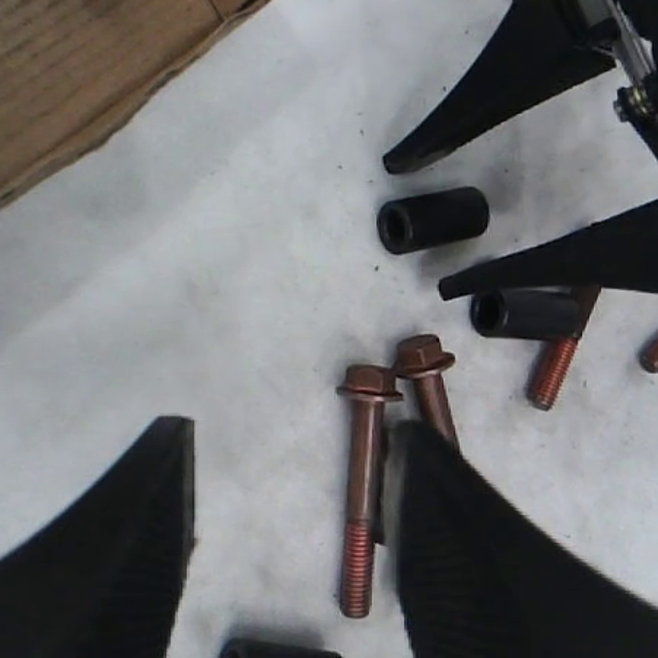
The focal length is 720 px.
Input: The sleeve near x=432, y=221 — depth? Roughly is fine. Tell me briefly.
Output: Estimated at 9 inches.
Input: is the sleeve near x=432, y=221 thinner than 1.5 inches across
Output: Yep.
